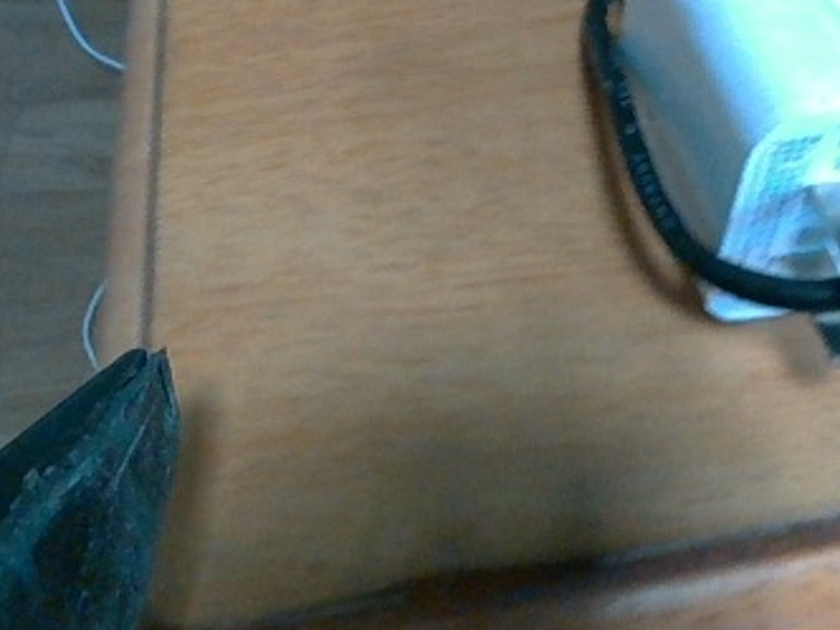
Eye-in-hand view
<question>What's the depth to the charger @ [770, 74]?
Options: 68 millimeters | 42 millimeters | 111 millimeters | 182 millimeters</question>
<answer>111 millimeters</answer>
<question>Which way should I jog the tool to line it up with the charger @ [770, 74], left or right?
Options: left | right</question>
<answer>right</answer>
